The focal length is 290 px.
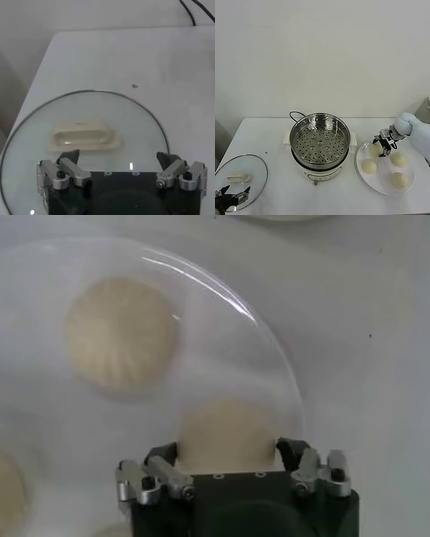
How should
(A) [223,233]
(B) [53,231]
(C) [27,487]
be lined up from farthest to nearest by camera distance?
(A) [223,233], (B) [53,231], (C) [27,487]

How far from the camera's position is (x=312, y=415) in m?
0.268

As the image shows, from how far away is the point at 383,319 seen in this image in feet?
0.970

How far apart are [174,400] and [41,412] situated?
10.1 centimetres

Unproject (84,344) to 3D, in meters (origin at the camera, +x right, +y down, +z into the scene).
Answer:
(-0.101, -0.024, 0.222)

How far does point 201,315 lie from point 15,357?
0.473 ft

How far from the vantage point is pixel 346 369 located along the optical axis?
0.921 feet

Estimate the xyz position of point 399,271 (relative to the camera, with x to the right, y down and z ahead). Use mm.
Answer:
(196, -111, 306)

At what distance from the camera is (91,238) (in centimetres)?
23.7

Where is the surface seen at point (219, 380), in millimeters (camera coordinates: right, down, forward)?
(4, 4, 246)

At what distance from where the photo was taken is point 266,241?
274 mm

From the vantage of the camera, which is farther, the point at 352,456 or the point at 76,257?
the point at 352,456

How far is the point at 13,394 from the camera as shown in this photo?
21.1 cm

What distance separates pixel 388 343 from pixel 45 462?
0.331 meters

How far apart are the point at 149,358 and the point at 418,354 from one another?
0.909 feet

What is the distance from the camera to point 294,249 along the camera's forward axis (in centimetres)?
28.0

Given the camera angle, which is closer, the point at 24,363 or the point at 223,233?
the point at 24,363

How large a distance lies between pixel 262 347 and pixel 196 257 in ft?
0.324

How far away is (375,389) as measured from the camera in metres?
0.286

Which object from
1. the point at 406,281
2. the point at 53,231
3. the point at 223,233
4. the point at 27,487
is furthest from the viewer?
the point at 406,281

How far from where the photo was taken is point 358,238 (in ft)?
0.977

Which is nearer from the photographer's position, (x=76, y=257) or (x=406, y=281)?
(x=76, y=257)

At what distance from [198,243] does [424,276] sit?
248 mm
